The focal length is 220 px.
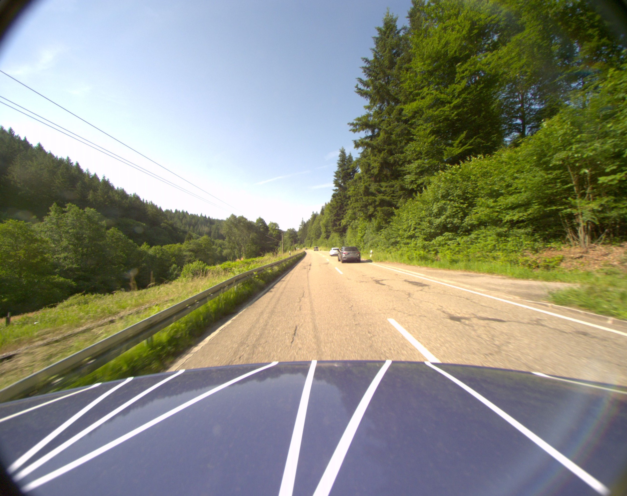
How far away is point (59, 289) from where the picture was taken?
3252 cm

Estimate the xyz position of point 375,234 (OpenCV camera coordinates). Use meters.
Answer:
(8.62, -2.31, 31.36)

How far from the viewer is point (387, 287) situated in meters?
8.78

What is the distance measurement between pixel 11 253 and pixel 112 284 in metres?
33.8

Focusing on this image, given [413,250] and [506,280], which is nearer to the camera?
[506,280]

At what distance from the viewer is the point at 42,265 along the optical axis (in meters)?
32.5

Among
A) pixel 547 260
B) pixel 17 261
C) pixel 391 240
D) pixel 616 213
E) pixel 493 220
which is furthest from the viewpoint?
pixel 17 261

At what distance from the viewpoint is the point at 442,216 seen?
16.7m

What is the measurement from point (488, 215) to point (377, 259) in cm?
948

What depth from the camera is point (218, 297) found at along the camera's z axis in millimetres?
5971

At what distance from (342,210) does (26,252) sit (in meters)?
59.8

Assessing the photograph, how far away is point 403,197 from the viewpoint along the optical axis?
25.4 metres

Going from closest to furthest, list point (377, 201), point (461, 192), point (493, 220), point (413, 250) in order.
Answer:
point (493, 220) → point (461, 192) → point (413, 250) → point (377, 201)

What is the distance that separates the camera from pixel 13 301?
90.1 ft

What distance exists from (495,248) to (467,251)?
139cm

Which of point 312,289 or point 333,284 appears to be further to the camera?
point 333,284

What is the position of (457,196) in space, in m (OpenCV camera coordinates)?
(10.45, -3.94, 16.11)

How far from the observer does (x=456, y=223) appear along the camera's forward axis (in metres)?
15.2

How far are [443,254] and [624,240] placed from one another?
23.0ft

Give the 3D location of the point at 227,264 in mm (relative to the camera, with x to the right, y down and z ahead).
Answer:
(-16160, 2572, 40872)

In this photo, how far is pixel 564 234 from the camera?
11.7 meters

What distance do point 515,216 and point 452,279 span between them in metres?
6.03

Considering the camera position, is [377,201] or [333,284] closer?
[333,284]
